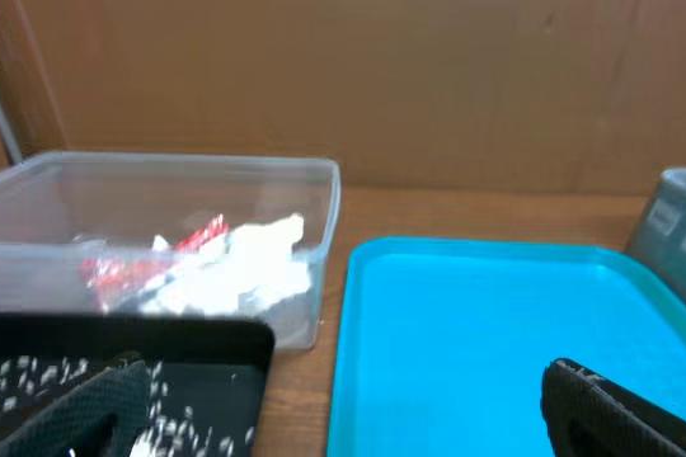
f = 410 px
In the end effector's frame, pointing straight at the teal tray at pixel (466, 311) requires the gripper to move down.
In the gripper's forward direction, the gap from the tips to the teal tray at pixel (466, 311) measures 23.2 centimetres.
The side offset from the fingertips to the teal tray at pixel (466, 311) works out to 10.7 centimetres right.
